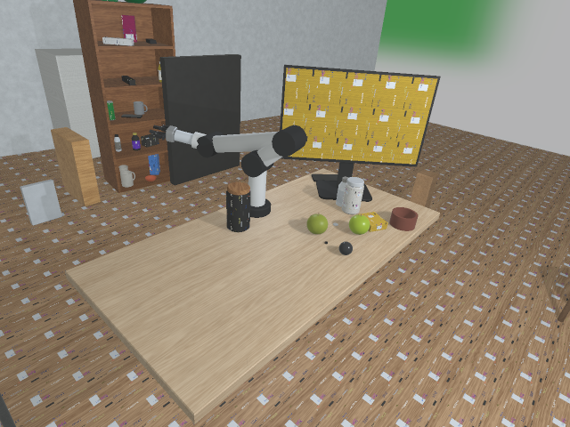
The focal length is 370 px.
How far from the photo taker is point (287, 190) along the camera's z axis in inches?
60.47

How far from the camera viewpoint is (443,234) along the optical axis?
8.851 ft

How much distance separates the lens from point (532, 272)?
7.730 feet

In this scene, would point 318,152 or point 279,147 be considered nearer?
point 279,147

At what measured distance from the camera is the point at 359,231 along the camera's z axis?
1242 millimetres

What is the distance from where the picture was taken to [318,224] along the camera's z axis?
121.3 cm

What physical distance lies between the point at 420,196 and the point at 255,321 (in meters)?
2.052

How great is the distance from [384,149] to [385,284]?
3.156ft

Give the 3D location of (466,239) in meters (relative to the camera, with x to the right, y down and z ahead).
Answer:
(1.296, 0.188, 2.654)

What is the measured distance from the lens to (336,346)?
172.3cm

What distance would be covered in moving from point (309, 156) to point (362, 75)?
357mm

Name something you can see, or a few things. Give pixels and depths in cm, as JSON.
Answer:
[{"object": "jar", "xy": [238, 206], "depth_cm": 117.6}, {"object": "box", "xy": [376, 221], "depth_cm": 130.3}]

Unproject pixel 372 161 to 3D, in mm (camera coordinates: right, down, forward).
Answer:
(354, -210, 1500)

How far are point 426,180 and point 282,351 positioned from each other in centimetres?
157.3

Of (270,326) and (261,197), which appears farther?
(261,197)

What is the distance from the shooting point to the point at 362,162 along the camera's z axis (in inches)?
59.10

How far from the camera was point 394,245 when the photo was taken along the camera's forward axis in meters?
1.226

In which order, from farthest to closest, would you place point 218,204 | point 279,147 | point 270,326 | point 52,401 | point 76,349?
point 218,204
point 76,349
point 52,401
point 279,147
point 270,326
